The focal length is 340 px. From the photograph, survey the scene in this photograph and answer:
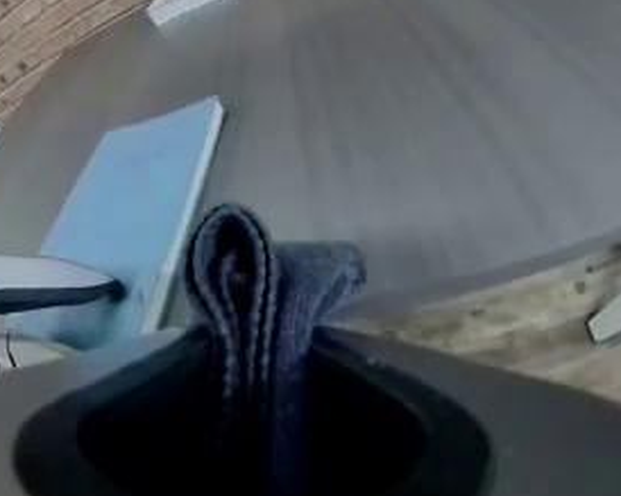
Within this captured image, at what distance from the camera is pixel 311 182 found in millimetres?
205

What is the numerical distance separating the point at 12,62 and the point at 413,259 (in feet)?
3.871

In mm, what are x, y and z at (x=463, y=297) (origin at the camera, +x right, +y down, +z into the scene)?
(67, 23, 152)

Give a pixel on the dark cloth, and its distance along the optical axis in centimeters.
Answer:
(264,270), 10.1 centimeters

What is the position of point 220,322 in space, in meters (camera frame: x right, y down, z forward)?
(-0.026, 0.023, 0.100)

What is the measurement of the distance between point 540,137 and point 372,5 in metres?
0.225

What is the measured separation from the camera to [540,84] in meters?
0.186

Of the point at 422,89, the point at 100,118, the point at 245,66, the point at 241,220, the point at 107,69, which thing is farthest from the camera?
the point at 107,69

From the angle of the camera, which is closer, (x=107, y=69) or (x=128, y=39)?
(x=107, y=69)

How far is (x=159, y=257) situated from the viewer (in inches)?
7.97

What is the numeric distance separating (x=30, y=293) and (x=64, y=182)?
0.222 metres

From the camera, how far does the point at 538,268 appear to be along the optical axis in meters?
0.147

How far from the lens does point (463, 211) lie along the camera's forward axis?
0.168 m

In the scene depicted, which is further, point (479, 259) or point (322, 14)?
point (322, 14)

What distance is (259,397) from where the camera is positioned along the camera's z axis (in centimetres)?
10.4

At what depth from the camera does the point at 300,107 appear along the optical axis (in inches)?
9.59

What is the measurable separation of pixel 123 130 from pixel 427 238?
0.303 metres

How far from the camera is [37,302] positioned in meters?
0.144
